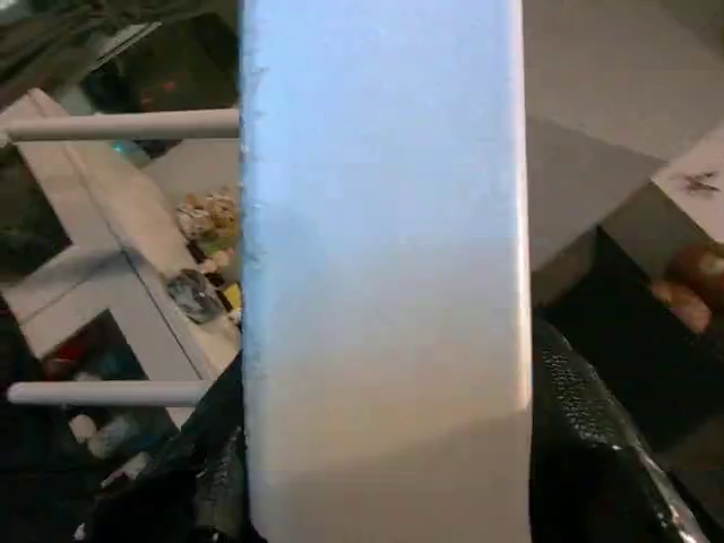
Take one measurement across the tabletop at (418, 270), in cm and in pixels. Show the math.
Real span ~ 4.4 cm
Endpoints: (243, 272), (528, 270)
Span in the image = sqrt((528 - 243)**2 + (272 - 270)**2) = 285 px
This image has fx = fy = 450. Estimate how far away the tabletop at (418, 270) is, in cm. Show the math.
Depth = focal length * real span / span in the image = 450 * 4.4 / 285 = 6.9 cm
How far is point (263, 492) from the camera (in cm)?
6.6
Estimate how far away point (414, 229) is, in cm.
6.7
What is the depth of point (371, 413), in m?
0.07
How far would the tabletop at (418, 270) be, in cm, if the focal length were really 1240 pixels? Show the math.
Depth = focal length * real span / span in the image = 1240 * 4.4 / 285 = 19.1 cm
